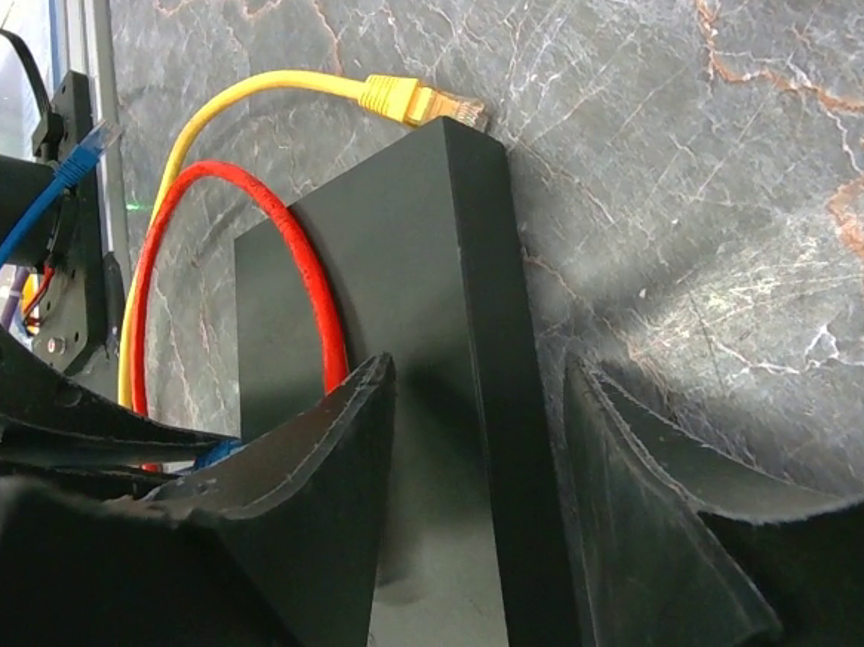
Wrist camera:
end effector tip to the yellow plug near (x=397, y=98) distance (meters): 0.088
